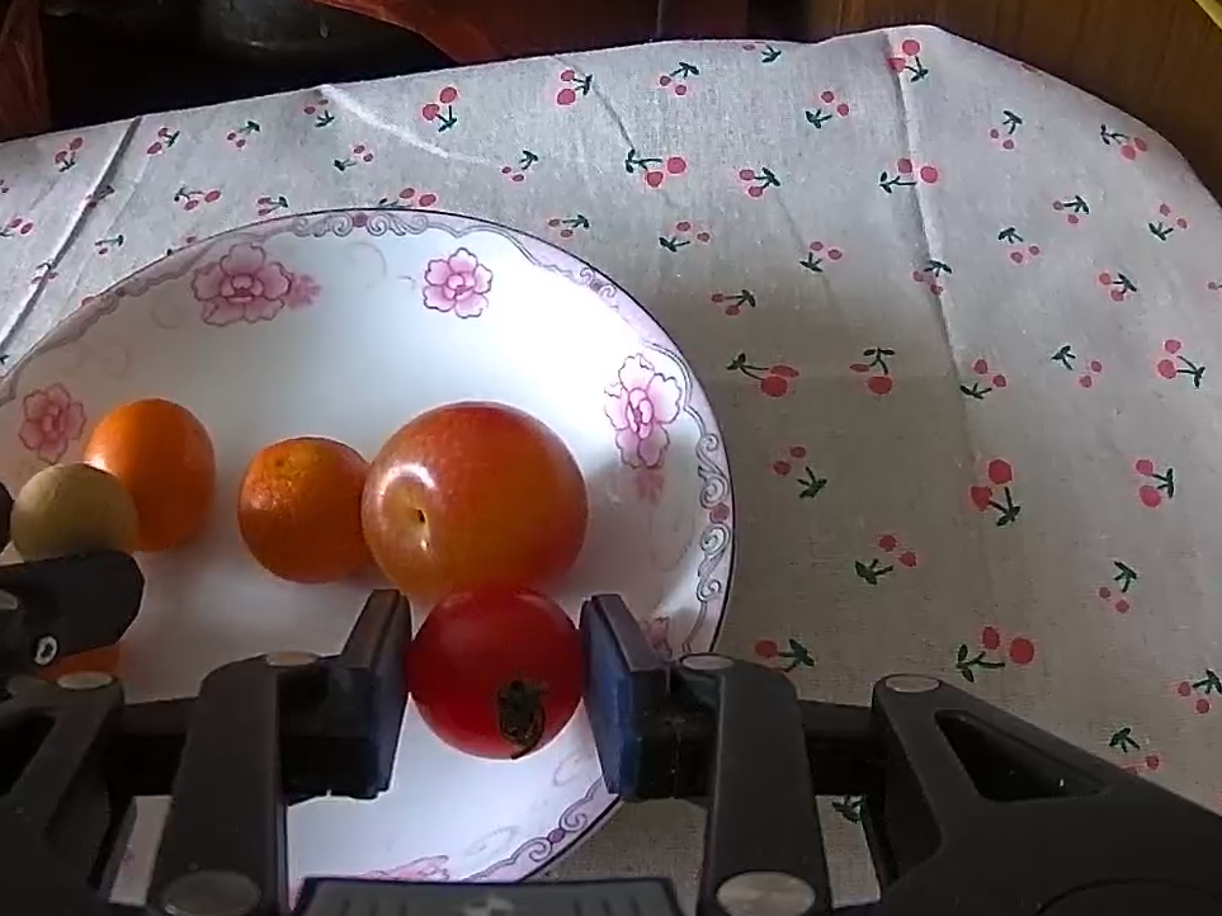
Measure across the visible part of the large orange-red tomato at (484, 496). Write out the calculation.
Real size ~ 4.3 cm
Endpoints: (362, 519), (583, 478)
Apparent size = sqrt((583 - 362)**2 + (519 - 478)**2) = 225 px
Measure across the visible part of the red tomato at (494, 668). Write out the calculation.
Real size ~ 2.5 cm
Endpoints: (494, 589), (494, 758)
Apparent size = 758 - 589 = 169 px
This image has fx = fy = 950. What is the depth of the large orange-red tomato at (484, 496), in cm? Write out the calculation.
Depth = focal length * real size / apparent size = 950 * 4.3 / 225 = 18.2 cm
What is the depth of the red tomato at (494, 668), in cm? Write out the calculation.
Depth = focal length * real size / apparent size = 950 * 2.5 / 169 = 14.1 cm
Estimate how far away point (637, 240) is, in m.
0.27
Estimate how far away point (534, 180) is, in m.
0.30
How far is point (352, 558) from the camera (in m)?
0.19
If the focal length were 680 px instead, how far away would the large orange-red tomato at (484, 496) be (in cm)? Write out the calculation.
Depth = focal length * real size / apparent size = 680 * 4.3 / 225 = 13.0 cm
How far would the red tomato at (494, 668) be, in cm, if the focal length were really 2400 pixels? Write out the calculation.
Depth = focal length * real size / apparent size = 2400 * 2.5 / 169 = 35.5 cm
